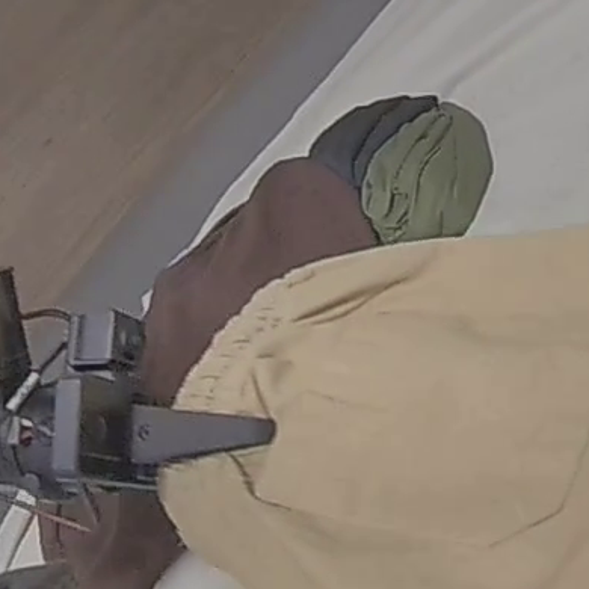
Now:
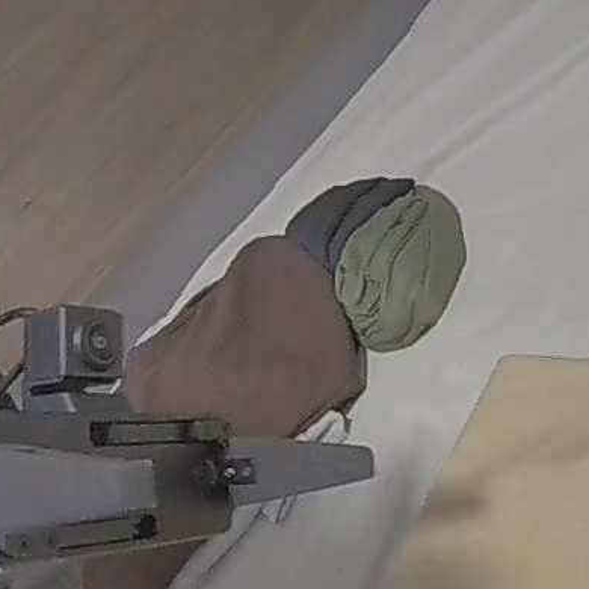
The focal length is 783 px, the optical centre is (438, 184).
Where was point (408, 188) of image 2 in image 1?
[432, 104]
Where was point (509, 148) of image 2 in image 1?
[532, 62]
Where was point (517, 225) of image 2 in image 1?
[543, 133]
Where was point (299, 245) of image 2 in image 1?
[324, 165]
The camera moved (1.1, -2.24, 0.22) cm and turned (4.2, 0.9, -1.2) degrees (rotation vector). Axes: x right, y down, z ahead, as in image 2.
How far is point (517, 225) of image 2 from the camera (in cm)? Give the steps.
Same point in image 1: (543, 133)
Lens distortion: small
Without the rotation = (543, 133) rotated by (-4.2, -0.9, 1.2) degrees = (531, 193)
Parallax in y = 193 − 225 = -32 px
Pixels from centre = 193 − 184 = 9 px
Depth = (focal length × move down − pixels from centre × move ahead) ÷ parallax = (783 × (-2.24) − 9 × 0.22) ÷ (-32) = (-1753.92 − 1.98) ÷ (-32) = -1755.9 ÷ (-32) = 54.9 cm
